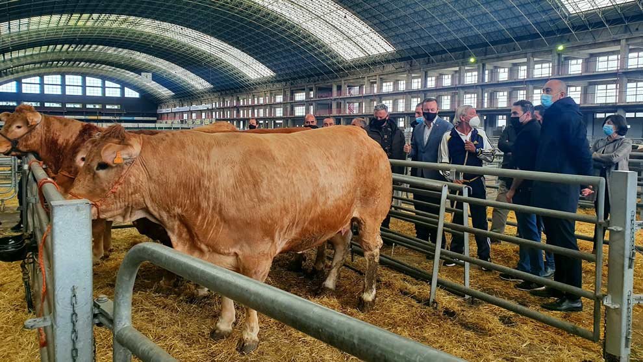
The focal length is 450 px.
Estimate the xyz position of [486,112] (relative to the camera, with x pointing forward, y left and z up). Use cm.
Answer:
(3061, -1124, 470)

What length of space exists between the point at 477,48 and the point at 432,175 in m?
28.0

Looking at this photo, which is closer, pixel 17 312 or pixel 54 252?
pixel 54 252

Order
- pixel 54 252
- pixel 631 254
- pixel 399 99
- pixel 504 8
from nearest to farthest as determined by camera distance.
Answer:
1. pixel 54 252
2. pixel 631 254
3. pixel 504 8
4. pixel 399 99

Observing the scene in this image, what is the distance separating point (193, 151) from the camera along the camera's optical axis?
3223 mm

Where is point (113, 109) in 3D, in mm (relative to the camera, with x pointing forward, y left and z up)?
(71500, 33077, 11388)

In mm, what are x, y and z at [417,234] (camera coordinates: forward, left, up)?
(6508, -1399, -773)

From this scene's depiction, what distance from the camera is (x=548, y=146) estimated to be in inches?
175

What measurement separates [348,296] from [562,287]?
6.45 ft

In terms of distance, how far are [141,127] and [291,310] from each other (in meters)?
22.3

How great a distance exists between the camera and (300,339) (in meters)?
3.48

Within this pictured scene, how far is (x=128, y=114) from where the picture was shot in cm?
7194

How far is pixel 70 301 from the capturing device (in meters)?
1.39

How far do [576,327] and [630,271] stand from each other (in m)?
0.60

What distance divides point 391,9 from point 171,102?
53379 mm

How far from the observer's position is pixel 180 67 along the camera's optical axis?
5959cm

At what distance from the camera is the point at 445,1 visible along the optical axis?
27.1 m

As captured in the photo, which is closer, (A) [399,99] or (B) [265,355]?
(B) [265,355]

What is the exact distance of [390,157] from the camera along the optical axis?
7945 mm

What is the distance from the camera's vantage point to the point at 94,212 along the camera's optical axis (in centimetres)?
287

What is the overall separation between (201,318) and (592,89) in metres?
33.8

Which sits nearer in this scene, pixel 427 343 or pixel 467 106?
pixel 427 343

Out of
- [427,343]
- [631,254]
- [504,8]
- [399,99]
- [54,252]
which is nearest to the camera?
[54,252]
